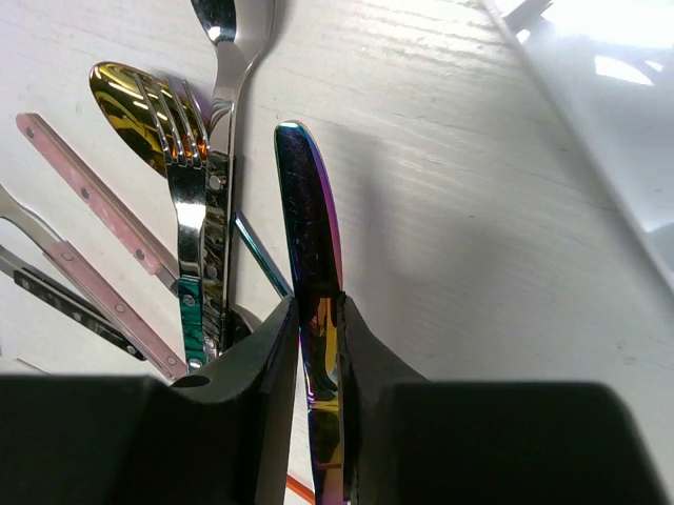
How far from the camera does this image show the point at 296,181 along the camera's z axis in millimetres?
129

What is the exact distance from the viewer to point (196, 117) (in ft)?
0.557

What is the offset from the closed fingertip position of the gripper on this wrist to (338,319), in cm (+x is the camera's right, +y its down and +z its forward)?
(0.7, 0.1, -2.9)

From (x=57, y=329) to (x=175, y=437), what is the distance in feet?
1.103

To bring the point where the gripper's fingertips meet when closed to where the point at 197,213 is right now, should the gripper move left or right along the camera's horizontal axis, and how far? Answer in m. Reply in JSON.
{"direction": "left", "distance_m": 0.059}

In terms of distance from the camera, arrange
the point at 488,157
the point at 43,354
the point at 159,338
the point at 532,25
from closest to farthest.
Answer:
1. the point at 532,25
2. the point at 488,157
3. the point at 159,338
4. the point at 43,354

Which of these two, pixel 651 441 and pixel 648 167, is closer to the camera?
pixel 648 167

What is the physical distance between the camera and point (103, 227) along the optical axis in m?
0.243

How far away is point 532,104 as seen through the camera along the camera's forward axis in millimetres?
133

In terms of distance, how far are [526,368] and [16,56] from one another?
29.3cm

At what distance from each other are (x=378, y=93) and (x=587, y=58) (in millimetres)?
66

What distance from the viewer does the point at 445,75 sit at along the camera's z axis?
0.140 m

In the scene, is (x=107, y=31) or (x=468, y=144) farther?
(x=107, y=31)

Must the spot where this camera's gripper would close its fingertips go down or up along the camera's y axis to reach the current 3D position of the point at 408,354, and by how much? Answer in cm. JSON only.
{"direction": "down", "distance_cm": 2.8}

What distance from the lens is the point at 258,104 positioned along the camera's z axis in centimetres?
17.1

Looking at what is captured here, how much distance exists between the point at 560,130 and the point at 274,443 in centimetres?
12.6

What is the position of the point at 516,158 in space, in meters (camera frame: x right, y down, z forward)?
(0.062, -0.035, 0.141)

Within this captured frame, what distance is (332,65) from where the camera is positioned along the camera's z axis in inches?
6.04

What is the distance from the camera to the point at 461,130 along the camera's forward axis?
145mm

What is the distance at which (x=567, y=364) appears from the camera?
163 mm

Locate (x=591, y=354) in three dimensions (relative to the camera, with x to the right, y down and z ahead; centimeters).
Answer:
(9.8, 3.7, 15.8)

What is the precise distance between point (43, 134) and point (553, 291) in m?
0.263

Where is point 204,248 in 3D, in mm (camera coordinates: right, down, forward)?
(-64, -5, 198)

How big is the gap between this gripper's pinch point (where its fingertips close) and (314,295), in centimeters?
0.7

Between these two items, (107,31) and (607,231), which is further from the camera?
(107,31)

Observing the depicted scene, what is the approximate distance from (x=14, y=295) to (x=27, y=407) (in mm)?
362

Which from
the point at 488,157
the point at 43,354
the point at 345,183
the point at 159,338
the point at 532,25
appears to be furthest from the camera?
the point at 43,354
